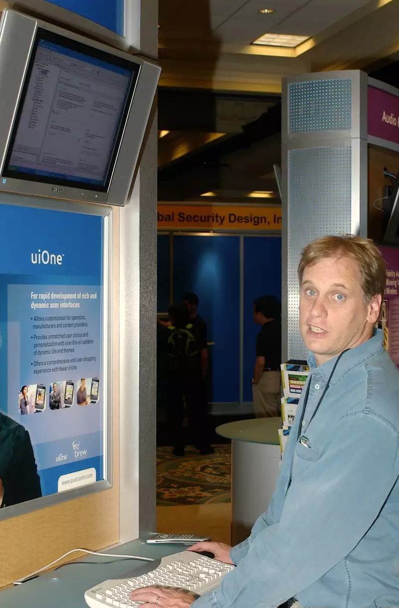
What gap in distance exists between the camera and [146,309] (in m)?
2.53

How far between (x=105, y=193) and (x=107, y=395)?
60 centimetres

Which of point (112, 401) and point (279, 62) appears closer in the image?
point (112, 401)

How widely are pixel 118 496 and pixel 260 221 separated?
25.8 ft

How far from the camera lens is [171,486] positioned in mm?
7246

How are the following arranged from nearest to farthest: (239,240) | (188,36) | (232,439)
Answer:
1. (232,439)
2. (188,36)
3. (239,240)

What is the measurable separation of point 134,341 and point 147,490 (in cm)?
46

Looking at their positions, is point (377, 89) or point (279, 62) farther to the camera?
point (279, 62)

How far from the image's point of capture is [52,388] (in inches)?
87.5

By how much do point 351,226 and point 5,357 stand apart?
297 cm

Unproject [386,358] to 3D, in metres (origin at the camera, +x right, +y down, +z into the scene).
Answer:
(0.42, 0.12, 1.83)

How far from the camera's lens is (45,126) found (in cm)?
198

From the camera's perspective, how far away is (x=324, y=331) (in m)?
1.87

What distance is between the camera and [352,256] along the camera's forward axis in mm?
1885

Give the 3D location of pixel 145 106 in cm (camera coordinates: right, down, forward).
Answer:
(-15, -55, 226)

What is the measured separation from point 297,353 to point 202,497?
2616mm

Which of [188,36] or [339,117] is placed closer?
[339,117]

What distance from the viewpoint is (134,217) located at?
8.20ft

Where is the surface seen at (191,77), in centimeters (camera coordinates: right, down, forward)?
(-9, -253, 911)

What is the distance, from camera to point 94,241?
2394 mm

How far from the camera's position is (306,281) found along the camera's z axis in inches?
75.5

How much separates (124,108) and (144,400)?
0.88m

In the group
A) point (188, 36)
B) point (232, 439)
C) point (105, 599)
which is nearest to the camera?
point (105, 599)
